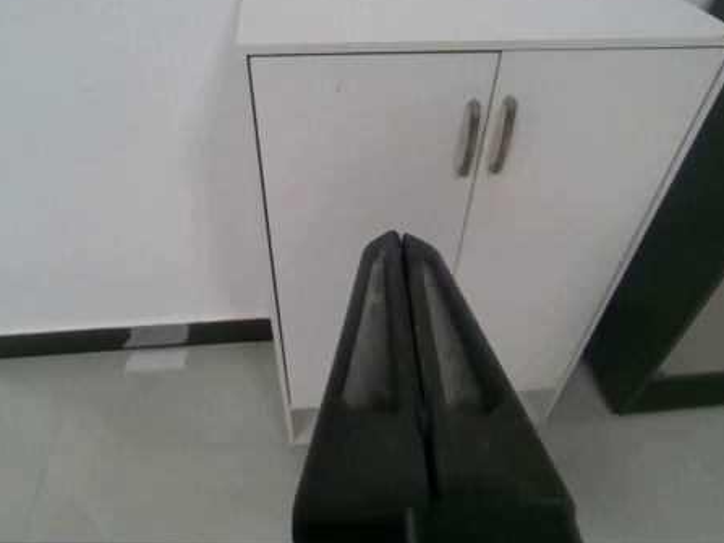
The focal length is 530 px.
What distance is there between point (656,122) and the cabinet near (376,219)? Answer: 328 mm
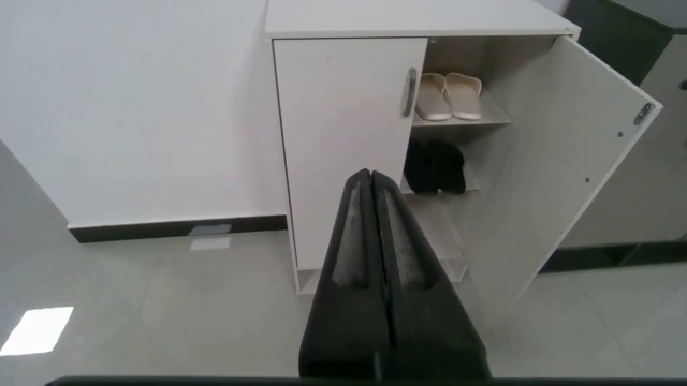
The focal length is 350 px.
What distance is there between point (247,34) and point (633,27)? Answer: 741 mm
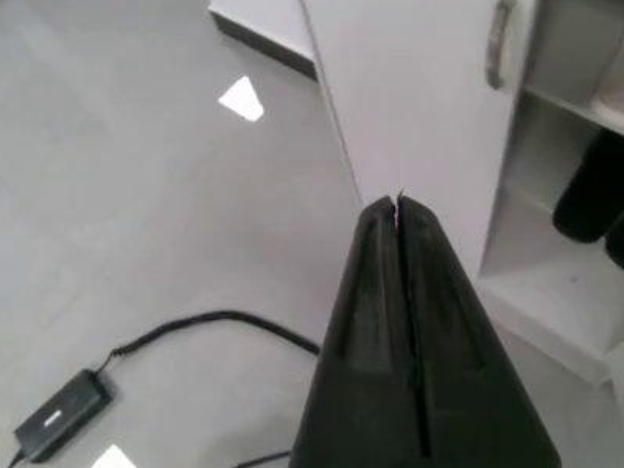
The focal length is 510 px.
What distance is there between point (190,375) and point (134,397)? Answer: 127 mm
